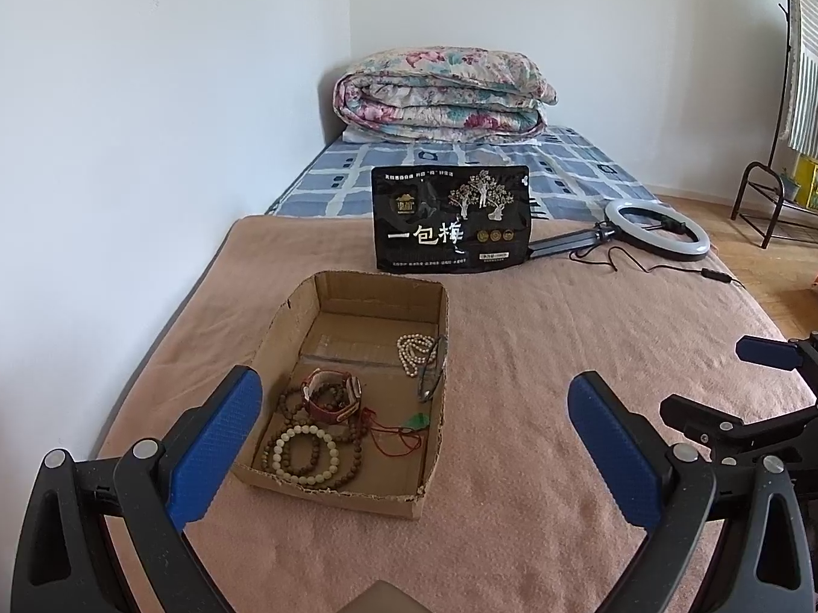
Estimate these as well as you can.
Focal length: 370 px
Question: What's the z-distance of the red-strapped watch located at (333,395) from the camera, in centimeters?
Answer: 34.9 centimeters

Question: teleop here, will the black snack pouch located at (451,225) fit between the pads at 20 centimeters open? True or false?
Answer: true

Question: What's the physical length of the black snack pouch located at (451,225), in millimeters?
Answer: 233 millimeters

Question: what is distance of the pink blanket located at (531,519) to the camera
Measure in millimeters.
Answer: 245 millimeters

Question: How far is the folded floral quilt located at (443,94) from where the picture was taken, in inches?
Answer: 44.3 inches

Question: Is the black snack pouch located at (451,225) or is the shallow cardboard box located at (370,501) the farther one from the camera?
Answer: the black snack pouch

